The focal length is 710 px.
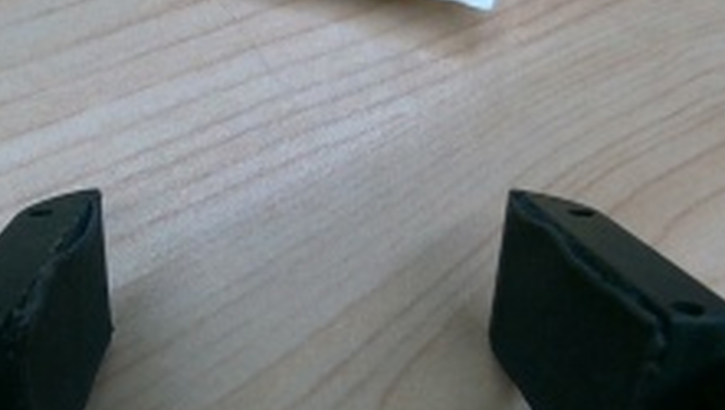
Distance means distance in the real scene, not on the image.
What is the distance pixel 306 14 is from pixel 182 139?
3.4 cm

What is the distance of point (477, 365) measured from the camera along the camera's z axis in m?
0.108

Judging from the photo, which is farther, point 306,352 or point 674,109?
point 674,109

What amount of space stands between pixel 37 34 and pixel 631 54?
0.107 metres

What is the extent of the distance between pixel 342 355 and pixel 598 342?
39 millimetres

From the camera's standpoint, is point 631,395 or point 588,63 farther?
point 588,63

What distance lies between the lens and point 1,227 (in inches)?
4.15

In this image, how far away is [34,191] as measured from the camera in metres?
0.109

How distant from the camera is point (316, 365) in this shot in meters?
0.104

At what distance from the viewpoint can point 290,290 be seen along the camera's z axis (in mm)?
109

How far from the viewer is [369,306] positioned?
0.360 feet

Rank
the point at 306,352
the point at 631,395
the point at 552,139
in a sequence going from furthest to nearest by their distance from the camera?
the point at 552,139, the point at 306,352, the point at 631,395

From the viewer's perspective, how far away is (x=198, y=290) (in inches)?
4.19

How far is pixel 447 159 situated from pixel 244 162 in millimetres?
34

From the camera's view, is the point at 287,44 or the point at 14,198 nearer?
the point at 14,198

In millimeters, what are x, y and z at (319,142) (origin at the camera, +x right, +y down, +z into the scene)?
(-8, -10, 122)

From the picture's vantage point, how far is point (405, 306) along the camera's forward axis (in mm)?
111

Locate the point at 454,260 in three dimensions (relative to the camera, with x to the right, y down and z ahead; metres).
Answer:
(0.014, 0.009, 0.115)

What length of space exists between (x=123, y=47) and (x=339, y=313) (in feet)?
0.201

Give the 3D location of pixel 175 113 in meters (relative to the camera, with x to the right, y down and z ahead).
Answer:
(-0.032, -0.016, 0.120)

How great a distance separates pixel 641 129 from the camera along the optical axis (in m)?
0.132

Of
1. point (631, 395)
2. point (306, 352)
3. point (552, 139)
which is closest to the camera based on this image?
point (631, 395)

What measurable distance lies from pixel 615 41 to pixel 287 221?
0.071 metres
